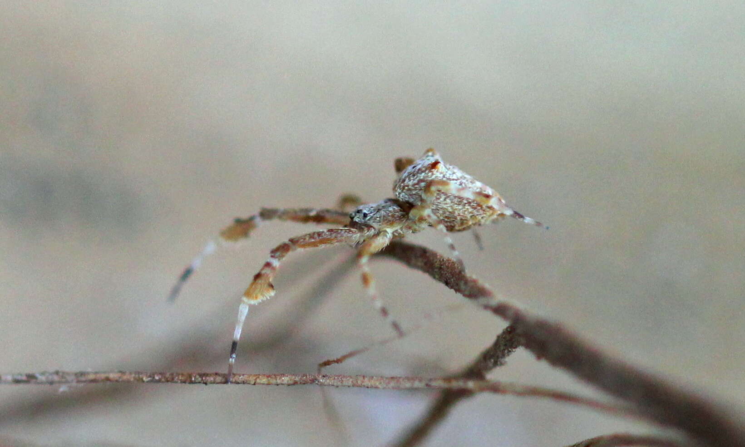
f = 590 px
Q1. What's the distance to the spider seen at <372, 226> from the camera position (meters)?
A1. 0.019 m

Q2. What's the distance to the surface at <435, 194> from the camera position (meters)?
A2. 0.018 m

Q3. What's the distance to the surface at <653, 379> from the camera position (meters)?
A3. 0.010 m

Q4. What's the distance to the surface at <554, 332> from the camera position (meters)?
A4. 0.011 m

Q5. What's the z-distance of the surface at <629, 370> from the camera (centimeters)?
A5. 1.0 cm

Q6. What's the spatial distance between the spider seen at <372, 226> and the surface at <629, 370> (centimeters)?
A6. 1.0 cm

